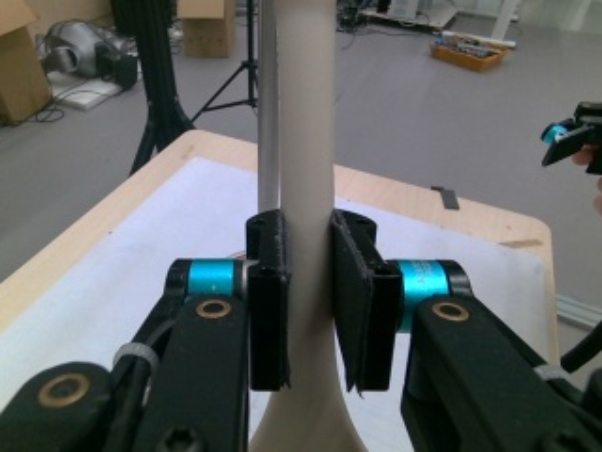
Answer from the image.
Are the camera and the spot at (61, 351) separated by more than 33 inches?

no

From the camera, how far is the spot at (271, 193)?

about 13.2 inches

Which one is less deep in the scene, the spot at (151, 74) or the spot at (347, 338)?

the spot at (347, 338)

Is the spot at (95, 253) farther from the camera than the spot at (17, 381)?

yes

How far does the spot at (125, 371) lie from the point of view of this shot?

about 2.3 inches

